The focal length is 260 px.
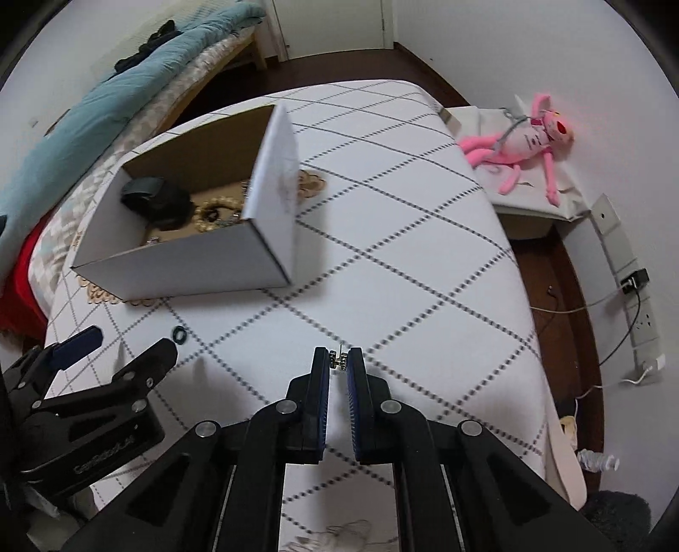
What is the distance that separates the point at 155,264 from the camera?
0.133 meters

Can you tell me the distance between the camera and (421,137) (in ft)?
0.726

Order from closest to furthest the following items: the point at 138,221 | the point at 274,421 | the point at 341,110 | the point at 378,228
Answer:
the point at 274,421
the point at 378,228
the point at 138,221
the point at 341,110

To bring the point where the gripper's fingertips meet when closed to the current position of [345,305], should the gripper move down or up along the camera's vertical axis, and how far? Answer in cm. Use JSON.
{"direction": "up", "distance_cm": 2.6}

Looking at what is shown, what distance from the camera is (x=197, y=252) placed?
0.126 meters

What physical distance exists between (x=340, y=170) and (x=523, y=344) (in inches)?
7.76

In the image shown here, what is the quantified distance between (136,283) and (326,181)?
0.175m

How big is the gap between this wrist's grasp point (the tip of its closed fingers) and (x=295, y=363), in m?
0.036

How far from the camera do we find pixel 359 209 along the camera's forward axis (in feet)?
0.629

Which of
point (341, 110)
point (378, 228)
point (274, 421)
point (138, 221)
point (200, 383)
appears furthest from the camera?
point (341, 110)

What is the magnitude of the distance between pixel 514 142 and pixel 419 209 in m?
0.585

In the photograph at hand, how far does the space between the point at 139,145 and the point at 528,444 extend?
802mm

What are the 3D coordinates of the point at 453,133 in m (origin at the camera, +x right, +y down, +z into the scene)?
(0.197, -0.264, 0.357)

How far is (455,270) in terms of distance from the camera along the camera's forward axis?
16.2 cm

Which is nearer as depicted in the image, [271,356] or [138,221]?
[271,356]

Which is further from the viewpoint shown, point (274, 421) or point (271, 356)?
point (271, 356)

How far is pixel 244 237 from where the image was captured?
0.119 meters

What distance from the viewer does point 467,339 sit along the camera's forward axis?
5.64 inches

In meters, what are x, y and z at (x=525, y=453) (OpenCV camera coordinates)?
(0.117, 0.102, 0.106)

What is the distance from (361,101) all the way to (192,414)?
0.363 m

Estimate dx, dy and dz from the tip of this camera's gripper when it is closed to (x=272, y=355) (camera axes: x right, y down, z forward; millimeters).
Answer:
(-42, 5, 26)

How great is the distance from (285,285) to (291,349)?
0.140ft

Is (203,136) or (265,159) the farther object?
(203,136)

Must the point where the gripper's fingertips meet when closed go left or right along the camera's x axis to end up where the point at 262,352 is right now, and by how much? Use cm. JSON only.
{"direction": "left", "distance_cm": 4.8}

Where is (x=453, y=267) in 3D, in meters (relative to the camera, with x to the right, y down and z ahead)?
(0.077, -0.014, 0.163)

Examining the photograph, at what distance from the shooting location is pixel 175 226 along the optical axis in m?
0.208

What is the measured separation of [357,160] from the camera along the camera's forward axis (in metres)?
0.215
